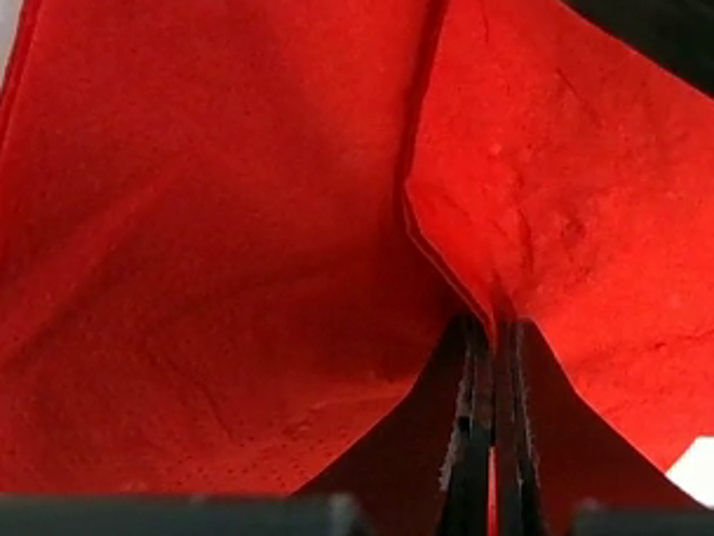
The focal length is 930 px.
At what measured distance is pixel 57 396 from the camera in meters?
0.126

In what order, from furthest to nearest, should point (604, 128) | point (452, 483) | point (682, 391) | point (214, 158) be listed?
1. point (682, 391)
2. point (604, 128)
3. point (214, 158)
4. point (452, 483)

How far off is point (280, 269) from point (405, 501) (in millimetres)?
57

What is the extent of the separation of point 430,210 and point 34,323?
5.4 cm

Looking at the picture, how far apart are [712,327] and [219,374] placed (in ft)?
0.300

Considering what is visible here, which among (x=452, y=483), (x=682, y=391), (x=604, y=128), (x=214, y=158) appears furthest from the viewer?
(x=682, y=391)

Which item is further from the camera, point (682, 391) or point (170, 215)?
point (682, 391)

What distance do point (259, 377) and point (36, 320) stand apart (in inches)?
1.24

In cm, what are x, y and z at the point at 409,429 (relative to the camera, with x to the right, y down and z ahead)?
(0.6, 1.7, 10.0)

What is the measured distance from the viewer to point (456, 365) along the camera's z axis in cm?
12.1

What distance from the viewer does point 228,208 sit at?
12.5cm

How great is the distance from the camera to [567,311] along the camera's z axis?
153 mm

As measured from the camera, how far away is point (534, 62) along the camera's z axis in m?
0.133

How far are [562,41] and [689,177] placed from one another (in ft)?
0.121

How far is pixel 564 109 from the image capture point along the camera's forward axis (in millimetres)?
137

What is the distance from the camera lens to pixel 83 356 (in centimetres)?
12.6

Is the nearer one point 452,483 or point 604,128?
point 452,483

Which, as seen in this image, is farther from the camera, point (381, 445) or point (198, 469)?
point (198, 469)

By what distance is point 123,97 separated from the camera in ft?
0.373

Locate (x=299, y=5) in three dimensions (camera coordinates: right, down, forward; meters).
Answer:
(-0.007, -0.033, 0.117)

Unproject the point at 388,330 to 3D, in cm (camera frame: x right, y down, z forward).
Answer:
(0.5, 0.9, 14.2)

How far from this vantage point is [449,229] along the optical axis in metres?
0.139

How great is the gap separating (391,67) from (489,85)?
1.5 centimetres
